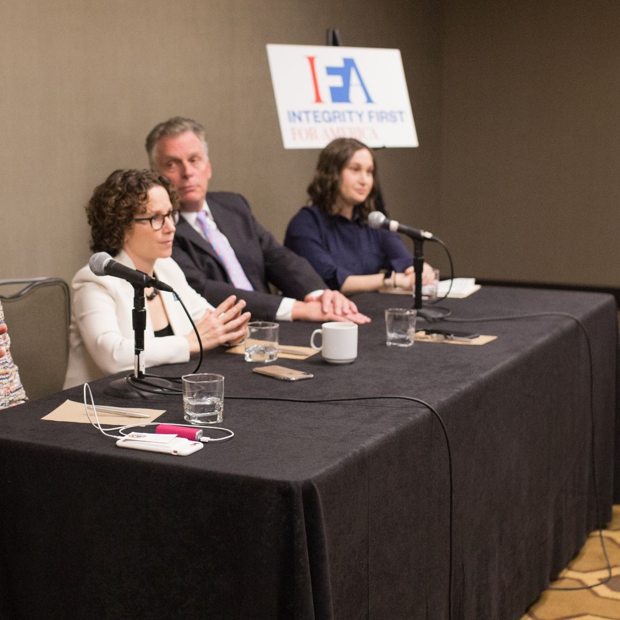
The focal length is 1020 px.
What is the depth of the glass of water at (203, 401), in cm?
198.2
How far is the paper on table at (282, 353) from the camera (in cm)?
267.0
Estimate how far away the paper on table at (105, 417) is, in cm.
204.3
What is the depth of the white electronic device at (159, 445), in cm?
181.2
